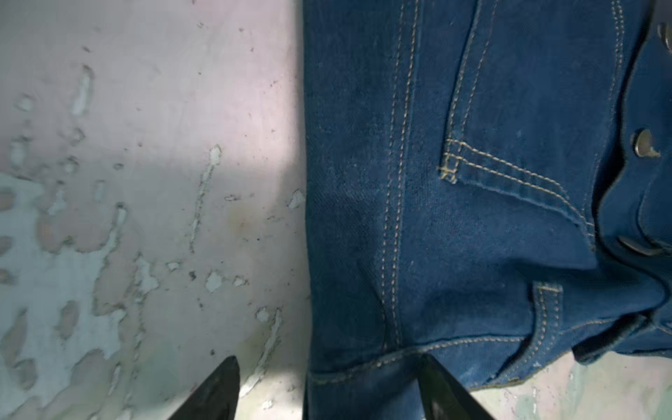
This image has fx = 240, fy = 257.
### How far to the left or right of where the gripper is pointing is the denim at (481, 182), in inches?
Right 3 in.

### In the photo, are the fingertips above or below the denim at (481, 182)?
Below.

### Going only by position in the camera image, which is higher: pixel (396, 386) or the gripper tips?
The gripper tips.

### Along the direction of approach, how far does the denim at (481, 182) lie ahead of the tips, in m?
0.04 m.

